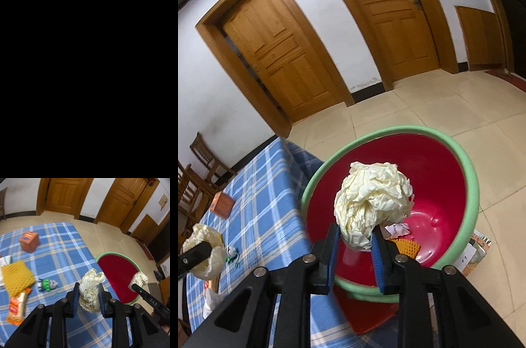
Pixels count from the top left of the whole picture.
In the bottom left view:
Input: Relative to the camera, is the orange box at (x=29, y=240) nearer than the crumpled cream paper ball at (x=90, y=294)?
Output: No.
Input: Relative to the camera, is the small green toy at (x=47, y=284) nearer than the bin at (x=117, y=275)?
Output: Yes.
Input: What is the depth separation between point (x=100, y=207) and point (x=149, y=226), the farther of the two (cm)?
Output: About 25.2 cm.
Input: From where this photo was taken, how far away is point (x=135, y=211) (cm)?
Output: About 140.8 cm.
